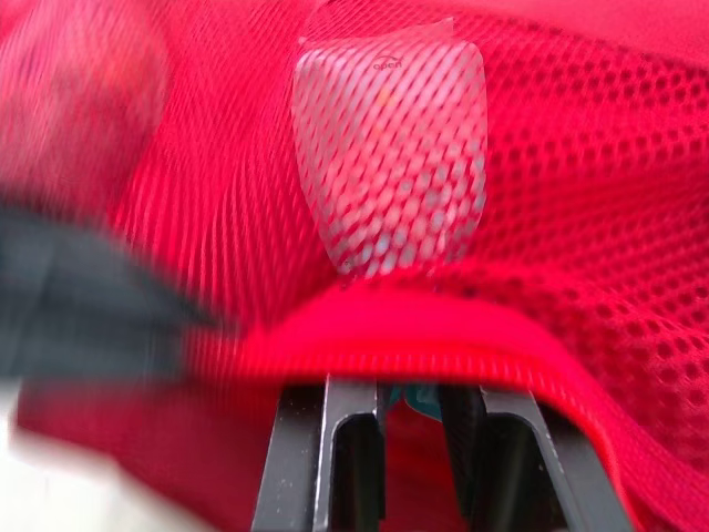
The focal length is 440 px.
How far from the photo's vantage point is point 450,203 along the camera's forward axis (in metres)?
0.09

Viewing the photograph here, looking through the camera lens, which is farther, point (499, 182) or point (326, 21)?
point (326, 21)

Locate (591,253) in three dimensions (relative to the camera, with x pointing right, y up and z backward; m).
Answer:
(0.053, 0.003, -0.097)

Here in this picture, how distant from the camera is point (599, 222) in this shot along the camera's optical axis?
3.93 inches

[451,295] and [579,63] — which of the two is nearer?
[451,295]

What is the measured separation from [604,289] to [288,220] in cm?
7.2

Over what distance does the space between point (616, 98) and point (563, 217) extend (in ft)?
0.13

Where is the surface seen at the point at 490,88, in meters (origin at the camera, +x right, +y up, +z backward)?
(0.032, 0.042, -0.101)

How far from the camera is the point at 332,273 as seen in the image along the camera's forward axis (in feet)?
0.31

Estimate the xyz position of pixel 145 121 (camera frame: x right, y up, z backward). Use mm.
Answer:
(-63, 43, -128)

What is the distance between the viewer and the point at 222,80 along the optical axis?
13.4cm

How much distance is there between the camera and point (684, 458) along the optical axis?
0.08m

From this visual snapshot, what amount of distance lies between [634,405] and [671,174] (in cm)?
5.8

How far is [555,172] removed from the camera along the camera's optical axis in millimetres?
97

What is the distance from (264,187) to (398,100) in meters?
0.04

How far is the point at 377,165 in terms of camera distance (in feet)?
0.30

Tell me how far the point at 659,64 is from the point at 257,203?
111mm

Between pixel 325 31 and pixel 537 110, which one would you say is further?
pixel 325 31

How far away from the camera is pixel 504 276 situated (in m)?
0.08

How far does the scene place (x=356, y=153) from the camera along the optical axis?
0.09m

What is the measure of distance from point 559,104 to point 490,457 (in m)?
0.08
